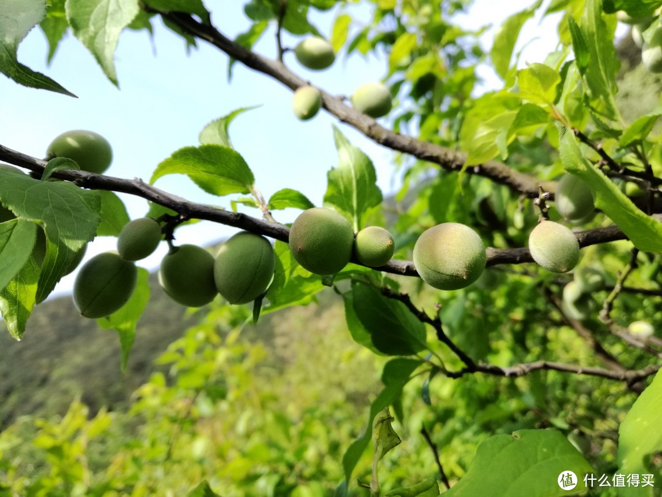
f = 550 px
the thin twig at pixel [436, 456] long side (millimeters): 29
estimated width of the fuzzy green apricot at pixel [449, 256] (millimeters): 22
the dark brown branch at pixel [359, 118] width, estimated (millimeters): 8
depth reading for the dark brown branch at pixel [359, 118] (millimeters): 295
nearest to cam (the fuzzy green apricot at pixel [449, 256]|the thin twig at pixel [436, 456]): fuzzy green apricot
